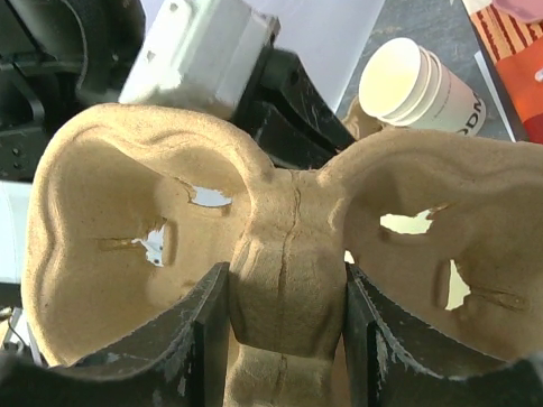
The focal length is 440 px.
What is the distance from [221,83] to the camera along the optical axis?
0.507ft

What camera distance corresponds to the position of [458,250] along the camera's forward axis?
0.159m

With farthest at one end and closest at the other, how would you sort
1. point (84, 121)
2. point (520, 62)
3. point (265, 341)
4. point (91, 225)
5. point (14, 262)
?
point (520, 62) → point (14, 262) → point (91, 225) → point (84, 121) → point (265, 341)

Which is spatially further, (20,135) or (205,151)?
(20,135)

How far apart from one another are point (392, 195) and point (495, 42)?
1.621ft

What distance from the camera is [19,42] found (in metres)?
0.225

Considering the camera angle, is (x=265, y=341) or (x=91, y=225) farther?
(x=91, y=225)

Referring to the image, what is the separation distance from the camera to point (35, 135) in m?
0.252

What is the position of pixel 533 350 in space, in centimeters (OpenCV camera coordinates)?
(8.7, 4.9, 14.0)

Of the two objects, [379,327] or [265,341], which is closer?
[379,327]

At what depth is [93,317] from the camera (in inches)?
7.01

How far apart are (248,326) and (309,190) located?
0.045 metres

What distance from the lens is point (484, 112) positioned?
52.3 centimetres

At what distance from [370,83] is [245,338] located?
0.428m

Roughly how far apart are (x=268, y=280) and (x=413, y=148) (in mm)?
57

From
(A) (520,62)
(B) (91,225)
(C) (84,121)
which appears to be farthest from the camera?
(A) (520,62)

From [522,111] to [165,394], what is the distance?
52.7 cm

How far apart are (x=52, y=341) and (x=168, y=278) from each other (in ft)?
0.162

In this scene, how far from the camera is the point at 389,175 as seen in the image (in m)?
0.135

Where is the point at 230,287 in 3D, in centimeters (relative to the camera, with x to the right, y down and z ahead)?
(-1.2, 2.5, 12.9)

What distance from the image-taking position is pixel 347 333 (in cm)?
11.9

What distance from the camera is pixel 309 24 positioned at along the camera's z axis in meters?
0.778

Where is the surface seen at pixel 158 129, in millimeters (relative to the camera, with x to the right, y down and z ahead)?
(-36, -23, 142)
